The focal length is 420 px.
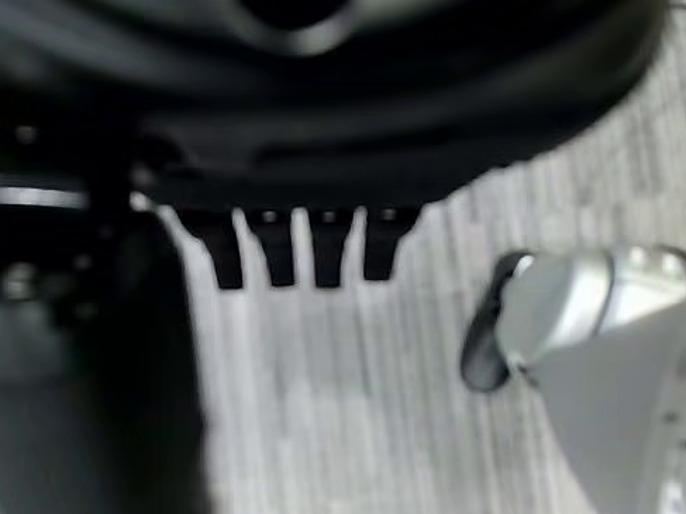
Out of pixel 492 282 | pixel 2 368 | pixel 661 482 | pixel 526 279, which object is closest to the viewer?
pixel 2 368

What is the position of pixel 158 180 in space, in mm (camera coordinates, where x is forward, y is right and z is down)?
(70, -30, -12)

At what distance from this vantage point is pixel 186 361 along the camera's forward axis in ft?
0.283

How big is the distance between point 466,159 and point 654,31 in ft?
0.104

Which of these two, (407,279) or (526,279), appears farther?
(407,279)

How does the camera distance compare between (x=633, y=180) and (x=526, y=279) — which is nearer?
(x=526, y=279)

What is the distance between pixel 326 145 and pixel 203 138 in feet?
0.058

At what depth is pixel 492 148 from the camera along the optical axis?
72mm

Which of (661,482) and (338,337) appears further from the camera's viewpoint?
(338,337)

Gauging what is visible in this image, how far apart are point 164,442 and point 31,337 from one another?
0.041 meters

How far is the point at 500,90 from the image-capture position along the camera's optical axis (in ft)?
0.201

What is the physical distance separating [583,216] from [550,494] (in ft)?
1.245

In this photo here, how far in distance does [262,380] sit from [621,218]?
1.774 ft

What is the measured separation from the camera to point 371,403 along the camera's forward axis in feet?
1.918

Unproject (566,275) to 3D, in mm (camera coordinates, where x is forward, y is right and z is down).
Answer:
(284, 145, 13)

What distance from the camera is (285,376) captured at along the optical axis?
596 mm

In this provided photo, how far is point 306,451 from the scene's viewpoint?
0.589 m

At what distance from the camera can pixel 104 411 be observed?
7.0cm

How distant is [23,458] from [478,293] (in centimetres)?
57.0

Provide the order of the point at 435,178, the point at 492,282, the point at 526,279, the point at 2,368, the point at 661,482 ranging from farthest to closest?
the point at 492,282 → the point at 526,279 → the point at 661,482 → the point at 435,178 → the point at 2,368

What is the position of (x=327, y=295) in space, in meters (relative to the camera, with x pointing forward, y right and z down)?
(0.596, -0.022, 0.054)

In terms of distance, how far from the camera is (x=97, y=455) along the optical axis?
0.240 feet

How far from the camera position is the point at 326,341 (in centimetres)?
59.3
